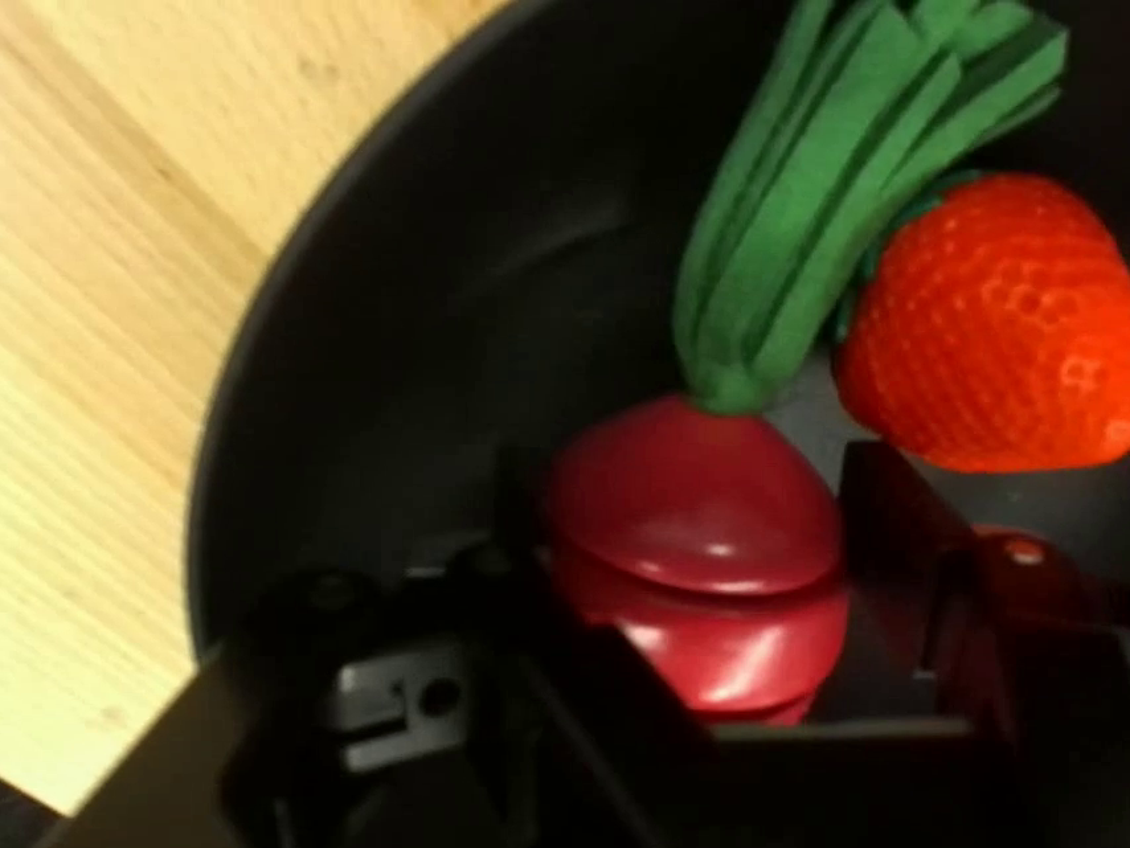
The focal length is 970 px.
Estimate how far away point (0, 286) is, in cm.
15.6
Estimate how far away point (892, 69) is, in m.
0.129
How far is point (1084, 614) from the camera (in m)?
0.105
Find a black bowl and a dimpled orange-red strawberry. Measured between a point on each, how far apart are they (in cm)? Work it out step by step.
Black bowl: pixel (453, 332), depth ~ 15.0 cm
Dimpled orange-red strawberry: pixel (994, 365), depth ~ 13.8 cm
Gap in the image plane ~ 7.8 cm
Depth gap = 15.0 - 13.8 = 1.2 cm
Straight-line distance = sqrt(gap in the image plane**2 + depth gap**2) = sqrt(7.8**2 + 1.2**2) = 7.9 cm
